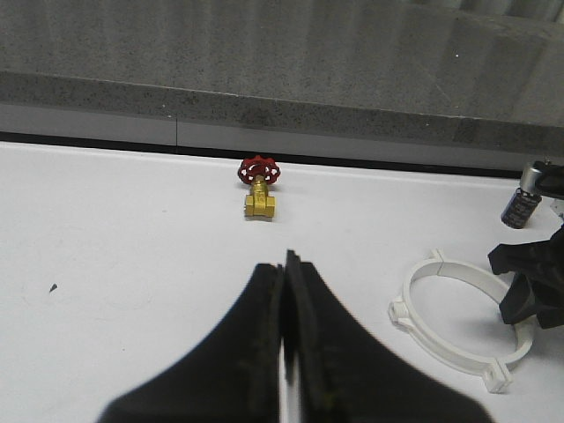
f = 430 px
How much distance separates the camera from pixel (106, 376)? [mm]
About 333 millimetres.
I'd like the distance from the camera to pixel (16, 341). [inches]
About 13.6 inches.
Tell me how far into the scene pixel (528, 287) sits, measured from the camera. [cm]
About 36.5 centimetres.
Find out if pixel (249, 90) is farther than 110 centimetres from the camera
No.
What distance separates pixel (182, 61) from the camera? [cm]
About 58.8 centimetres.
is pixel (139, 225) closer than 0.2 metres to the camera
No.
